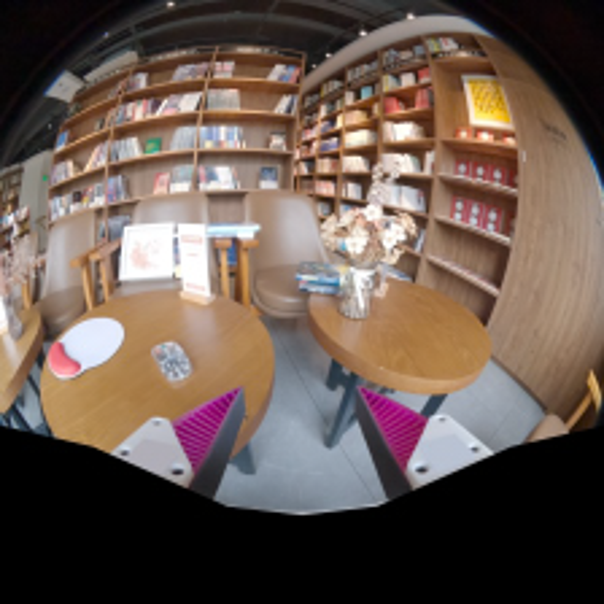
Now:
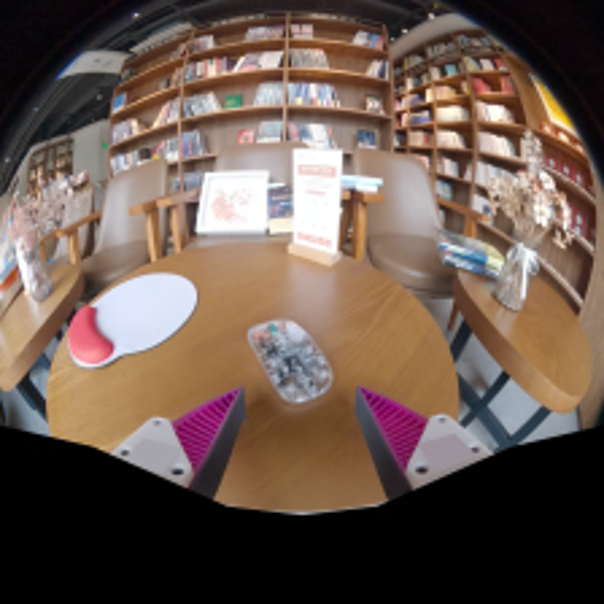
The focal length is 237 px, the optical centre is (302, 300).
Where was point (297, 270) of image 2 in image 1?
[184, 310]
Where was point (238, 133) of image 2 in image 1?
[155, 177]
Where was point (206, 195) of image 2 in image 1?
[126, 246]
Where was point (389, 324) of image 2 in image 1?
[234, 339]
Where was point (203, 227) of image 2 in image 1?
[125, 275]
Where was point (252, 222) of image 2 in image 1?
[161, 269]
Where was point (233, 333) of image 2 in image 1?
[144, 351]
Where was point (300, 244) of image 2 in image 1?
[187, 290]
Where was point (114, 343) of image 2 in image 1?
[80, 363]
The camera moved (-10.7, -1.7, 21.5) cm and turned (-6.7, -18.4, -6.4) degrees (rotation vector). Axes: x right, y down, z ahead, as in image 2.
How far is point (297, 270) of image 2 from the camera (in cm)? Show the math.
Match in image 1: (184, 310)
Lens distortion: too large to triangulate
Estimated depth ≈ 43.0 cm
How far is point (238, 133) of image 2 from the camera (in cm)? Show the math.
Match in image 1: (155, 177)
Lens distortion: too large to triangulate
Estimated depth ≈ 167.8 cm
